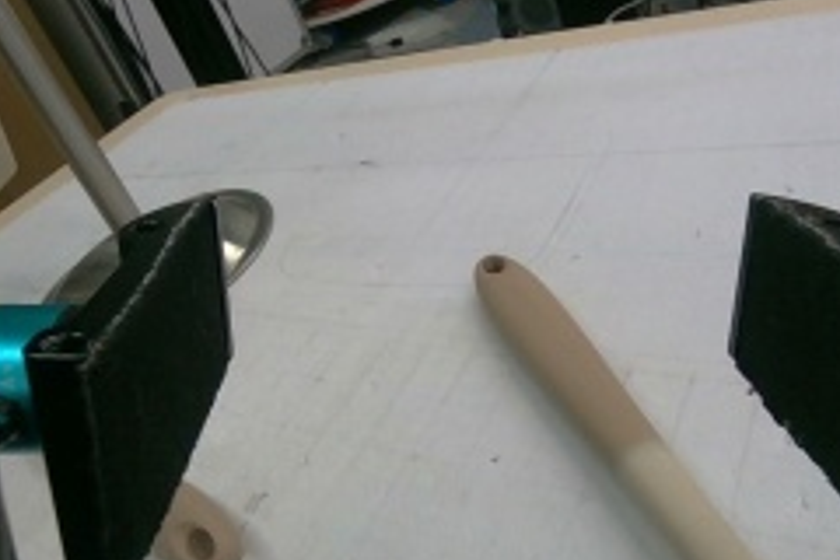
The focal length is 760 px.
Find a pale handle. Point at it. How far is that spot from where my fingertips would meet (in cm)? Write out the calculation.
Where the fingertips would meet: pixel (463, 259), depth ≈ 11.2 cm
Pale handle: pixel (554, 348), depth ≈ 24.0 cm
Forward = object depth - fingertip depth = 24.0 - 11.2 = 12.8 cm
Right of the fingertips ≈ 3.9 cm
Down from the fingertips ≈ 3.5 cm
Distance = sqrt(forward^2 + right^2 + down^2) = sqrt(12.8^2 + 3.9^2 + 3.5^2) = 13.8 cm
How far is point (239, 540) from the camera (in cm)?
23.4
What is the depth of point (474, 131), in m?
0.430
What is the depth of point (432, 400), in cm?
26.4
